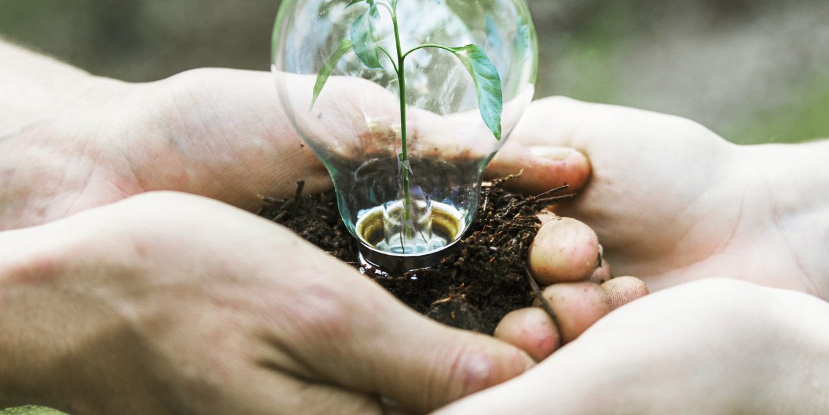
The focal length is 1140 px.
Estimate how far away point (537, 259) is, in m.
0.277
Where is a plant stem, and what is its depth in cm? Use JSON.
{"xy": [403, 124], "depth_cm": 27.6}
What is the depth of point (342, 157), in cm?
29.2
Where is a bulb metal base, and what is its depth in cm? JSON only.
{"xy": [401, 259], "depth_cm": 28.5}
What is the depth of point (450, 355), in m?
0.245
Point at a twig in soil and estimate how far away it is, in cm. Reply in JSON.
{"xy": [542, 198], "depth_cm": 32.5}
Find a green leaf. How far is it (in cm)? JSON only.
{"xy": [484, 85], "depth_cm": 26.6}
